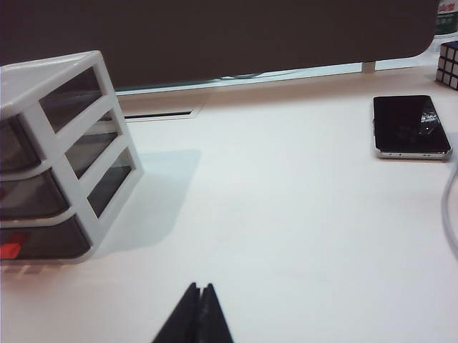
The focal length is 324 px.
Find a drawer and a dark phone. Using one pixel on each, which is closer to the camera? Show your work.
Drawer: at (57, 158), depth ~ 27.7 cm
Dark phone: at (410, 127), depth ~ 41.2 cm
Depths: 27.7 < 41.2
Closer: drawer
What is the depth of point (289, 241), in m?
0.298
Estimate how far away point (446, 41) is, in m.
0.603
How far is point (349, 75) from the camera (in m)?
0.633
